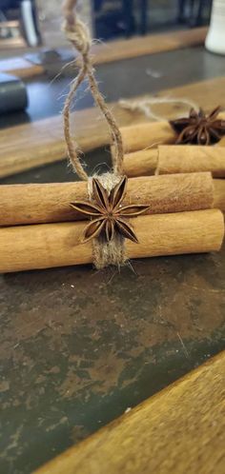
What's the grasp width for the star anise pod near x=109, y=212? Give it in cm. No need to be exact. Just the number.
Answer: 3
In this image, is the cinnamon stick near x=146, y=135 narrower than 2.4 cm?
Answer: yes
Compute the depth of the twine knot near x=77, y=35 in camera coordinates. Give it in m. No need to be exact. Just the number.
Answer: 0.24
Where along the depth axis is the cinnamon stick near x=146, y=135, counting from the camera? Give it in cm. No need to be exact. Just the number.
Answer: 32
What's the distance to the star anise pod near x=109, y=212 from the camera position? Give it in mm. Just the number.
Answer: 261
